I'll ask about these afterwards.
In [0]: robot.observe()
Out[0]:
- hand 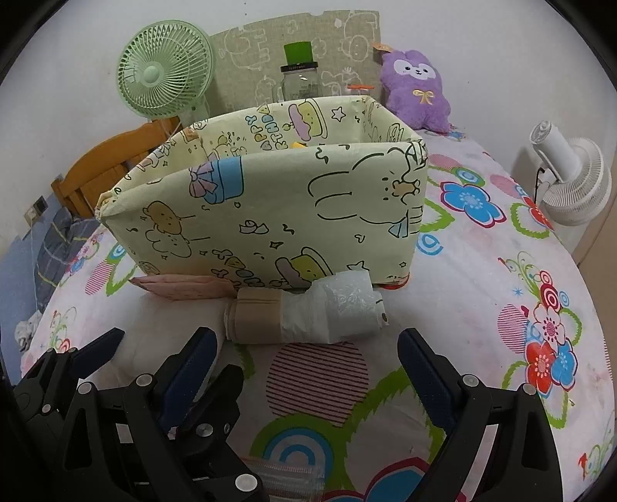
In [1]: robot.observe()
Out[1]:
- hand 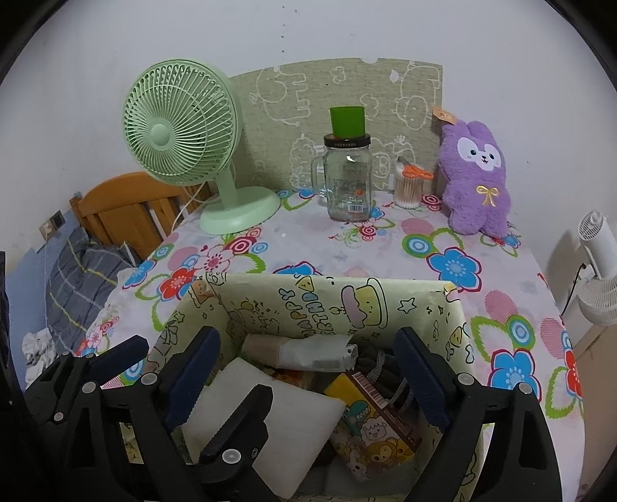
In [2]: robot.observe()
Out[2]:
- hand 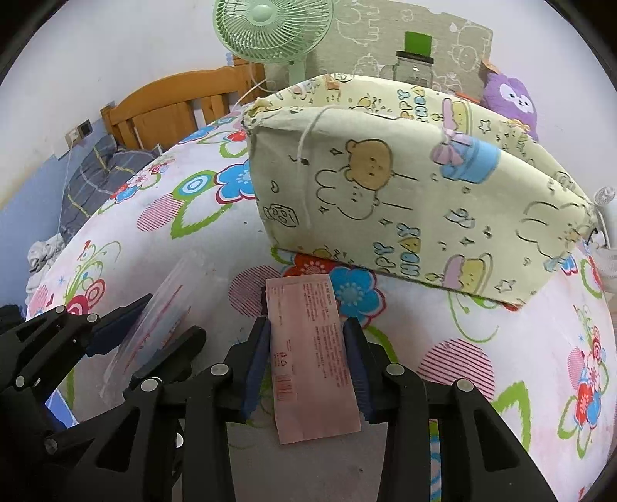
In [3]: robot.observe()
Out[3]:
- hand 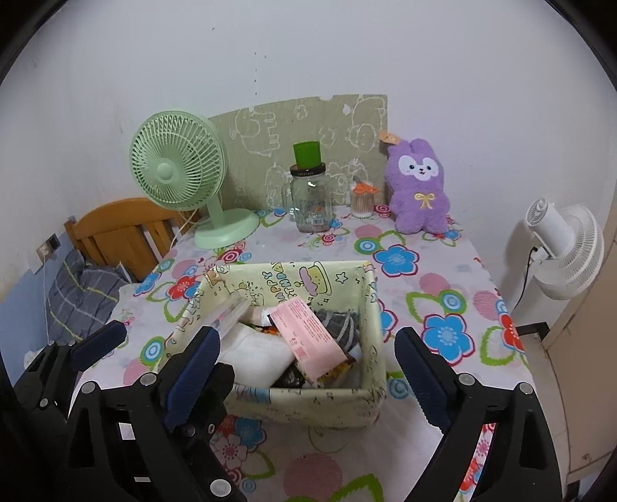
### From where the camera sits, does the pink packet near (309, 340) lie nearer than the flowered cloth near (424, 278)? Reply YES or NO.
YES.

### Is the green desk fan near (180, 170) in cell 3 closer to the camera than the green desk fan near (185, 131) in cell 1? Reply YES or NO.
NO.

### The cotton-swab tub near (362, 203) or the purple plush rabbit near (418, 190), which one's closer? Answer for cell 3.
purple plush rabbit

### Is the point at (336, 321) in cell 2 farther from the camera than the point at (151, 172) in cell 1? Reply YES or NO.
NO.

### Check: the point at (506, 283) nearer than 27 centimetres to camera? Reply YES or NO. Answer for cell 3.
NO.

